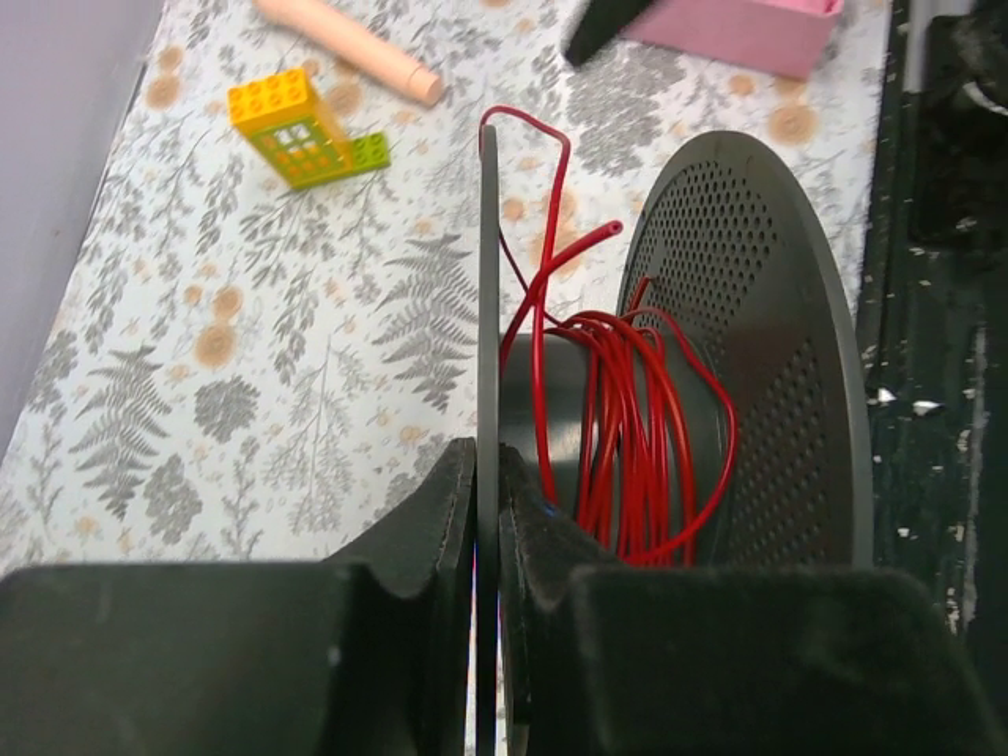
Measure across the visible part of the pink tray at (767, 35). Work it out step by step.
Real size ≈ 15.8 cm
Edge pixels: (633, 39), (827, 39)
Apparent size = 827 − 633 = 194 px
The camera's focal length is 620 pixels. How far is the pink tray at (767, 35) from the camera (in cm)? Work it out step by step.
Depth = focal length × real size / apparent size = 620 × 15.8 / 194 = 50.5 cm
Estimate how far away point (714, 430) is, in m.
0.158
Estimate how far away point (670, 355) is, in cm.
17.7
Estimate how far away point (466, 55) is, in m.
0.577
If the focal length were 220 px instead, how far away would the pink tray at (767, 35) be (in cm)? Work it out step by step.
Depth = focal length × real size / apparent size = 220 × 15.8 / 194 = 17.9 cm
